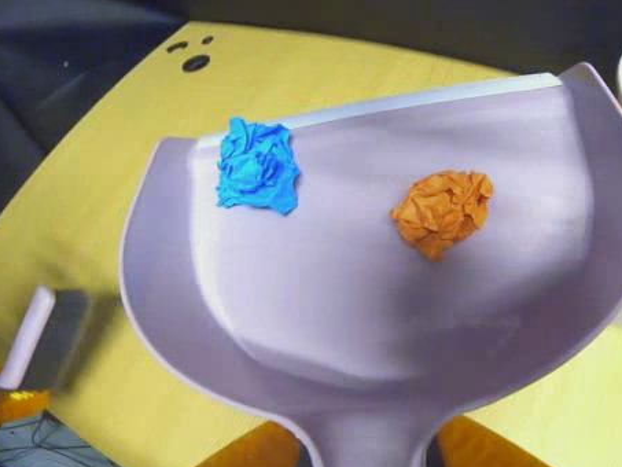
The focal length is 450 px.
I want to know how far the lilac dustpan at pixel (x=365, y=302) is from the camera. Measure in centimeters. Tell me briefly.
The lilac dustpan at pixel (x=365, y=302) sits 16 cm from the camera.
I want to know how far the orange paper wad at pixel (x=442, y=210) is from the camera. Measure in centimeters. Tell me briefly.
The orange paper wad at pixel (x=442, y=210) sits 16 cm from the camera.
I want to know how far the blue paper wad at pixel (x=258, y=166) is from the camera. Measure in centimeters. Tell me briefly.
The blue paper wad at pixel (x=258, y=166) sits 19 cm from the camera.
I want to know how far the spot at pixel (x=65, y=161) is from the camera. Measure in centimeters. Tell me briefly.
The spot at pixel (x=65, y=161) sits 68 cm from the camera.
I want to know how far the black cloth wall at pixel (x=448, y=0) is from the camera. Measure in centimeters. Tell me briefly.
The black cloth wall at pixel (x=448, y=0) sits 48 cm from the camera.
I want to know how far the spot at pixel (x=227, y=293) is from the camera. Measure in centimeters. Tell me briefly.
The spot at pixel (x=227, y=293) sits 18 cm from the camera.
